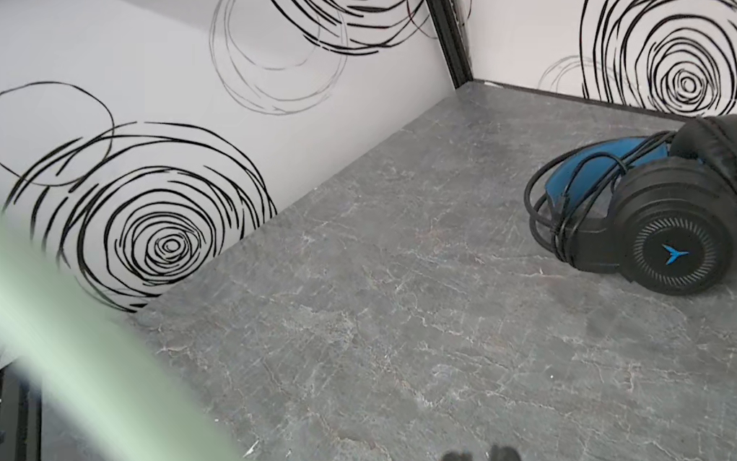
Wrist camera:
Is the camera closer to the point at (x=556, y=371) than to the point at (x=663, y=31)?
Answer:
Yep.
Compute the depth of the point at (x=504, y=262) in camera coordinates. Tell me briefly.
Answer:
Roughly 46.7 cm.
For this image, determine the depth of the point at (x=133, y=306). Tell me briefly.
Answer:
About 77.2 cm from the camera.
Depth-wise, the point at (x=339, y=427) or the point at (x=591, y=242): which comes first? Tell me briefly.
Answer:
The point at (x=591, y=242) is the nearer one.
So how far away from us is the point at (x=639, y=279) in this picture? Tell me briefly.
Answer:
Approximately 34.3 cm.
